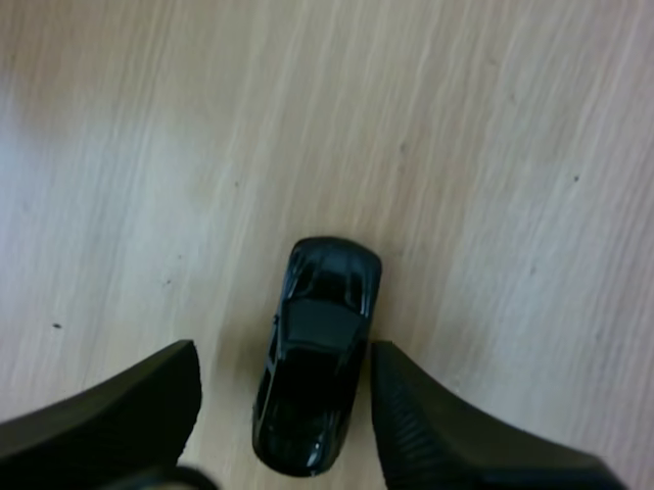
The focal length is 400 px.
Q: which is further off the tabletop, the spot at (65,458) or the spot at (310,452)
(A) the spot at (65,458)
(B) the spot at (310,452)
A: A
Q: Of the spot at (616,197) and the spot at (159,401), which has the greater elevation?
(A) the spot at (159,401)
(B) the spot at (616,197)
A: A
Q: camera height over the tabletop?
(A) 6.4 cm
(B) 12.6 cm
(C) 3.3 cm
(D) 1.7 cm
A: B
